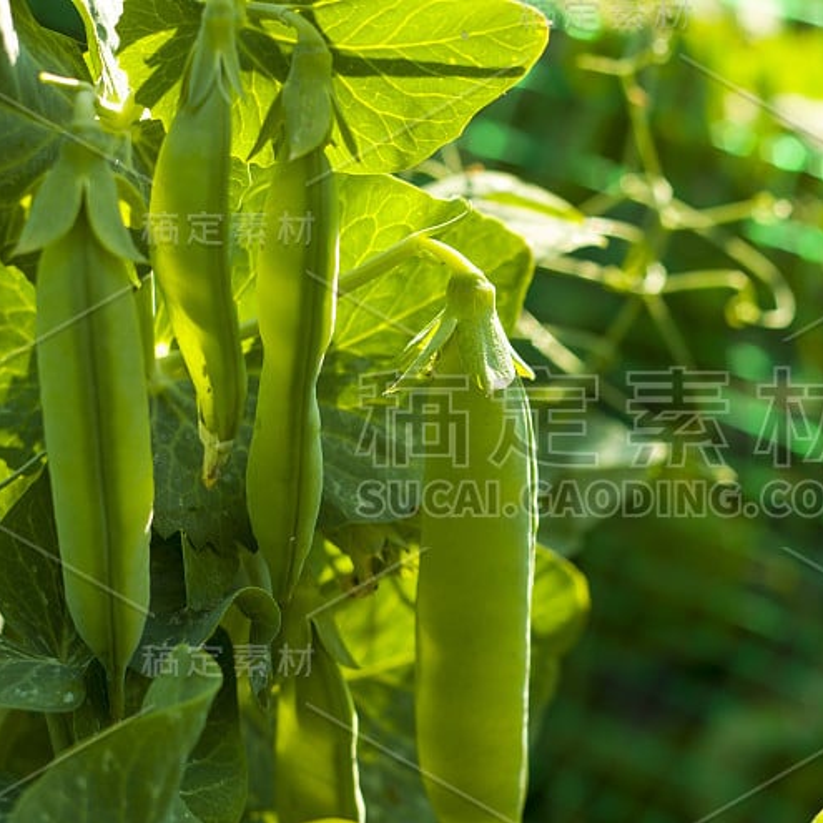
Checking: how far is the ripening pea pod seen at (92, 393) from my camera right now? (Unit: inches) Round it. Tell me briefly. The ripening pea pod seen at (92, 393) appears at a camera distance of 12 inches.
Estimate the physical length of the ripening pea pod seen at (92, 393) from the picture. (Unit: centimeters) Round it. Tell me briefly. At its longest, the ripening pea pod seen at (92, 393) measures roughly 8 centimeters.
